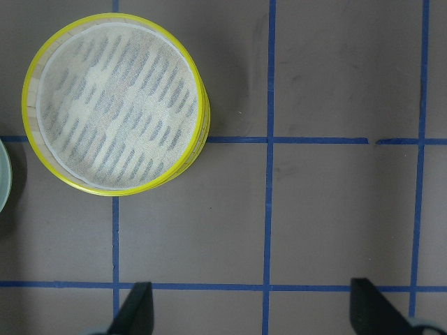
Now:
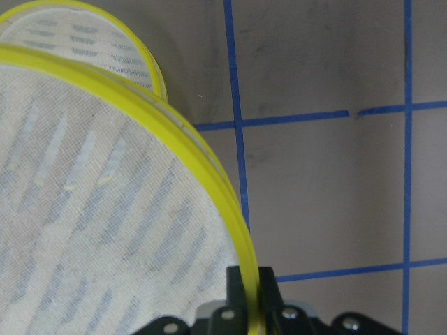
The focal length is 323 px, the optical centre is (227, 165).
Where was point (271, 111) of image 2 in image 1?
[300, 132]
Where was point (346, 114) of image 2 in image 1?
[366, 142]
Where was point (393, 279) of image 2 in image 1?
[399, 301]
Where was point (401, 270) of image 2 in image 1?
[407, 293]
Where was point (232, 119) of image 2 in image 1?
[265, 135]
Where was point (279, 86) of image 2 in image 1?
[308, 111]
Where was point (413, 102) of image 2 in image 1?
[425, 137]
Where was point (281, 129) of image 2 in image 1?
[307, 148]
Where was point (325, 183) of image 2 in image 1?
[343, 201]
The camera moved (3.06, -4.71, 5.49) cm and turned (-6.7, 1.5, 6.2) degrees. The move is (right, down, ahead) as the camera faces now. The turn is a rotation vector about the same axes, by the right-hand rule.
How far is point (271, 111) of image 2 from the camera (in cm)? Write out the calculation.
In image 1: (300, 132)
Lens distortion: small
Corrected for the turn = (300, 132) rotated by (6.7, -1.5, -6.2) degrees = (286, 86)
Shift in y = 86 − 111 = -25 px
Pixels from centre = 86 − 165 = -79 px
Depth = (focal length × move down − pixels from centre × move ahead) ÷ shift = (323 × (-4.71) − (-79) × 5.49) ÷ (-25) = (-1521.33 − (-433.71)) ÷ (-25) = -1087.62 ÷ (-25) = 43.5 cm
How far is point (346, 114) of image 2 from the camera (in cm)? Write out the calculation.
In image 1: (366, 142)
Lens distortion: small
Corrected for the turn = (366, 142) rotated by (6.7, -1.5, -6.2) degrees = (353, 89)
Shift in y = 89 − 114 = -25 px
Pixels from centre = 89 − 165 = -76 px
Depth = (focal length × move down − pixels from centre × move ahead) ÷ shift = (323 × (-4.71) − (-76) × 5.49) ÷ (-25) = (-1521.33 − (-417.24)) ÷ (-25) = -1104.09 ÷ (-25) = 44.2 cm
